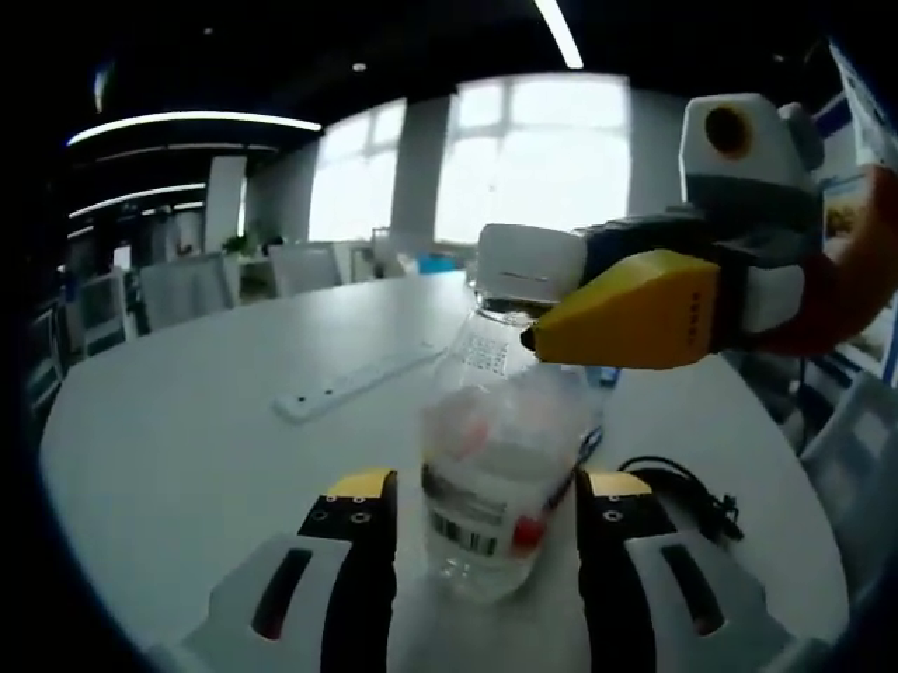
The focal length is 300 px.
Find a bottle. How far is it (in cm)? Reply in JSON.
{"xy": [507, 417], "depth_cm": 7.9}
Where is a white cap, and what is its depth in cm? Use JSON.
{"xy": [535, 265], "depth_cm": 7.6}
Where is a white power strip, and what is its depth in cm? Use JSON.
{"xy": [298, 407], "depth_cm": 27.2}
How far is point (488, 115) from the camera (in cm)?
220.1
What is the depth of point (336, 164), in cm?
315.2
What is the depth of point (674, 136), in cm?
152.7
